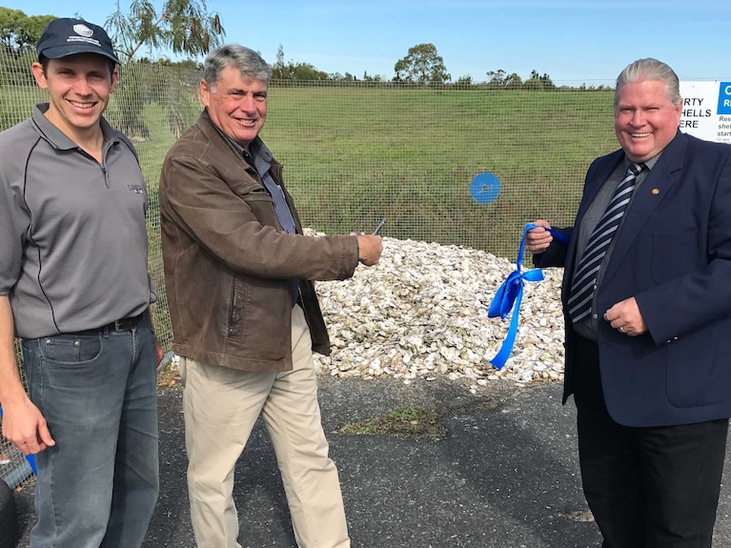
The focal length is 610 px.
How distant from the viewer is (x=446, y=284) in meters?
6.76

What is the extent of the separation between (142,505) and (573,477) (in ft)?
8.15

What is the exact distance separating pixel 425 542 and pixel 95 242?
2.18m

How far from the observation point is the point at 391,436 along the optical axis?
4.23 meters

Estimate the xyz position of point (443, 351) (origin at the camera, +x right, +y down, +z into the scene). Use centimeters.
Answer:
(70, 69, 549)

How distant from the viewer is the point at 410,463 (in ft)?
12.7

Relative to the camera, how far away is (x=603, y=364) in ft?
7.29

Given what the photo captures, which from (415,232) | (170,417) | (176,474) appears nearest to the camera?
(176,474)

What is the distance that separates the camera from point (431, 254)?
7712mm

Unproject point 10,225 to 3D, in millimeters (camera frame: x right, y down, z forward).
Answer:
(-1090, -150, 1877)

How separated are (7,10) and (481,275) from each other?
31.3 metres

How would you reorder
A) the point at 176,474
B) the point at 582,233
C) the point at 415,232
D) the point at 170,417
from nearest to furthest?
the point at 582,233 < the point at 176,474 < the point at 170,417 < the point at 415,232

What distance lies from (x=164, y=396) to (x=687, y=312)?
4.01 metres

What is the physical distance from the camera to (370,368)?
5375 millimetres

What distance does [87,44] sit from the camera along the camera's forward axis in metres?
1.99

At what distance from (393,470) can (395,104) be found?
6740 millimetres

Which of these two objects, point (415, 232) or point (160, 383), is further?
point (415, 232)

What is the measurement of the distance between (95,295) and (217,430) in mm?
783

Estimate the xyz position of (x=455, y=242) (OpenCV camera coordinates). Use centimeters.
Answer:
(129, -45, 881)

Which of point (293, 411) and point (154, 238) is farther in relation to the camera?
point (154, 238)

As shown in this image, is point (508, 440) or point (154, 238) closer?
point (508, 440)

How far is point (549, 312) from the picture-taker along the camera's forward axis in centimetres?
644

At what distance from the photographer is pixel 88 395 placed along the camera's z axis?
209 centimetres
